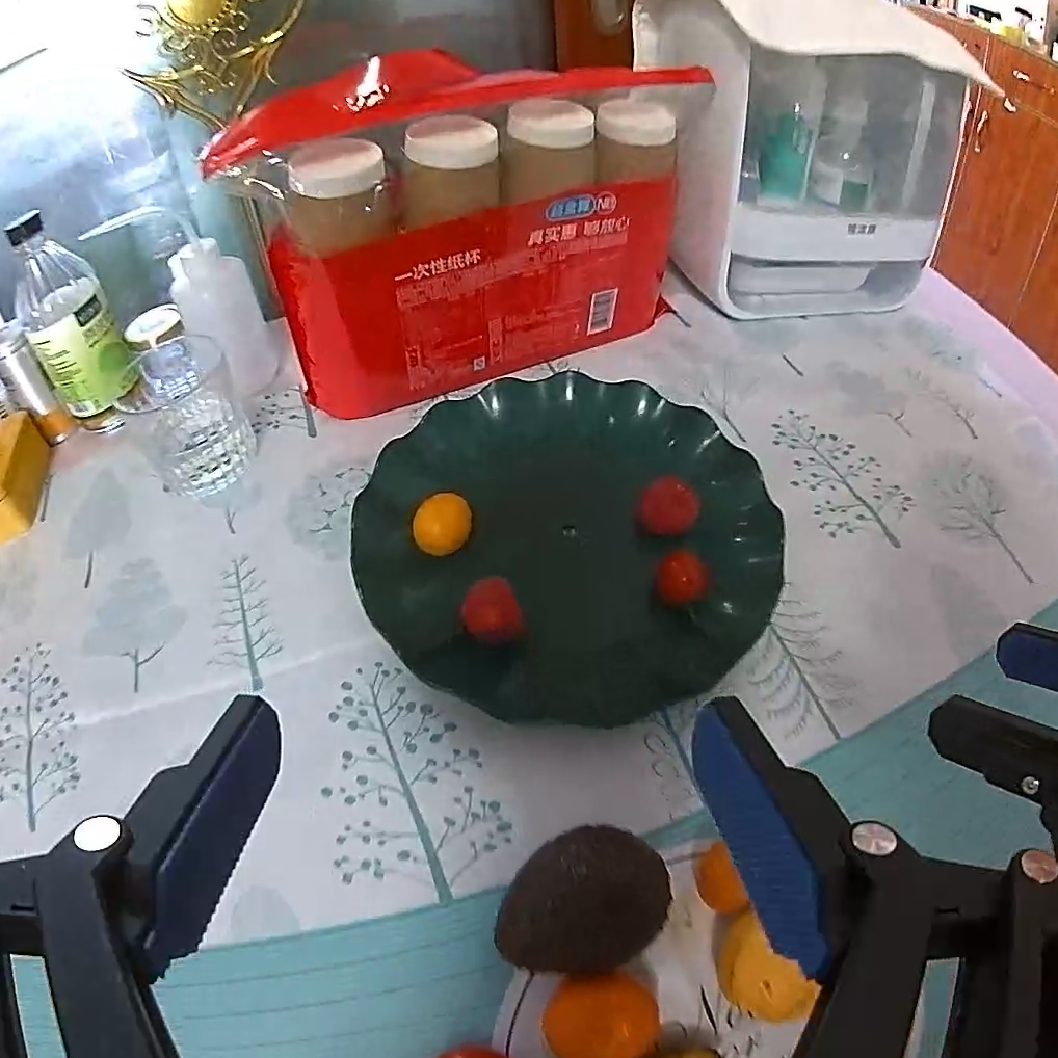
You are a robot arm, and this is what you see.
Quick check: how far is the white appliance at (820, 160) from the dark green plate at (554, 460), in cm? The distance is about 33.0 cm.
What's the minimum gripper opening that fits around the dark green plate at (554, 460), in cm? Around 23.9 cm across.
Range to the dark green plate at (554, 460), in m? Looks like 0.395 m.
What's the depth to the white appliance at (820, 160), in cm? 38.2 cm.
